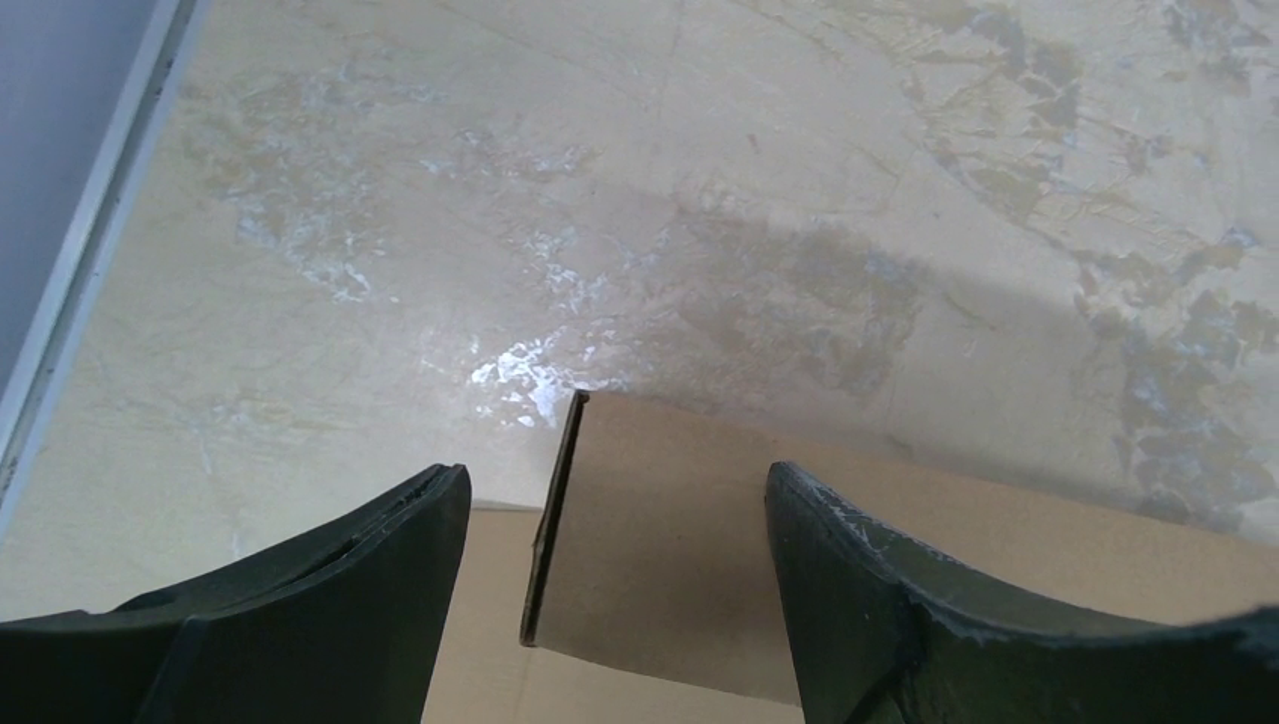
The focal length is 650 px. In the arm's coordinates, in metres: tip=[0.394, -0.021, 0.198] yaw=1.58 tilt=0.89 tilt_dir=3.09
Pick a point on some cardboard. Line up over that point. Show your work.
Cardboard: at (650, 602)
Spot straight below the gripper: (615, 477)
Offset right in the picture ≈ 0.008 m
Offset up in the picture ≈ -0.027 m
Picture right, in the arm's axes = (cos(yaw), sin(yaw)) = (cos(1.58), sin(1.58)) = (-0.009, 1.000)
Picture up, in the arm's axes = (-sin(yaw), cos(yaw)) = (-1.000, -0.009)
Move = offset right × picture right + offset up × picture up = 0.008 × (-0.009, 1.000) + (-0.027) × (-1.000, -0.009) = (0.027, 0.008) m
New position = tip + move = (0.394, -0.021) + (0.027, 0.008) = (0.421, -0.013) m
Length of the move = √(0.027² + 0.008²) = 0.028 m
Lined up to begin with (within 0.02 m)? 0.028 ≥ 0.02, so no
